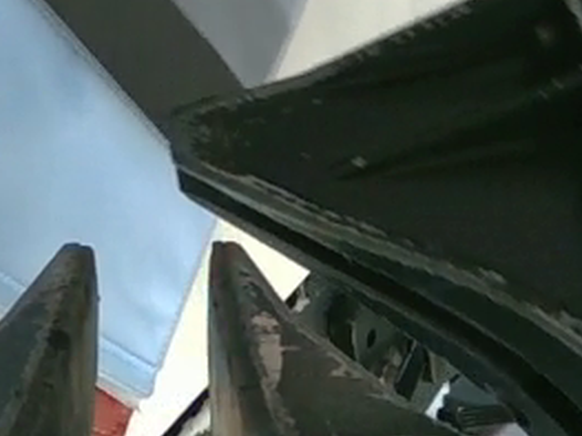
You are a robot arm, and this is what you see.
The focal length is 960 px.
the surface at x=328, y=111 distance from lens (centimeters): 18.2
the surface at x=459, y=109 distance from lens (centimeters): 17.8
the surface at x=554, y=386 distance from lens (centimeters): 16.7
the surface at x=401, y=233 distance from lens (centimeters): 16.6
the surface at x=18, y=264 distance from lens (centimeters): 18.8
